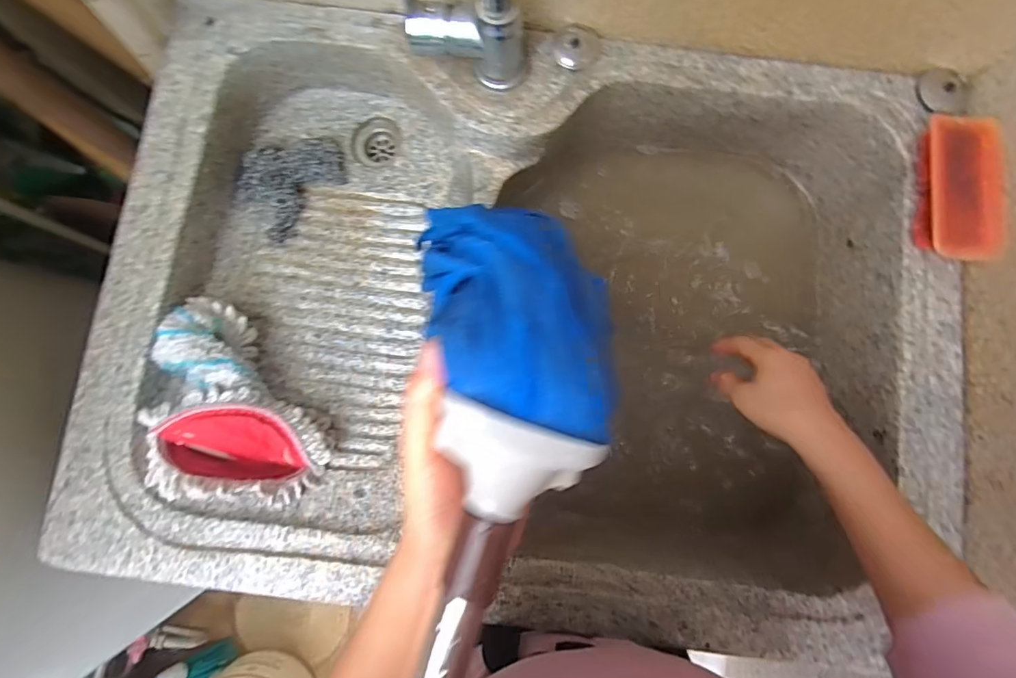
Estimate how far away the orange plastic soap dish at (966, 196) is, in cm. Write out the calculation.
Opposite edges: (966, 116), (957, 260)
Physical size ≈ 13.3 cm
Size in pixels = √((966 − 957)² + (260 − 116)²) = 144 px
Focal length ≈ 490 px
Distance = focal length × physical size / size in pixels = 490 × 13.3 / 144 = 45.3 cm
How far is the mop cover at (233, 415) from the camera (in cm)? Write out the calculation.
Opposite edges: (210, 298), (210, 505)
Physical size ≈ 18.6 cm
Size in pixels = 505 − 298 = 207 px
Distance = focal length × physical size / size in pixels = 490 × 18.6 / 207 = 44.0 cm
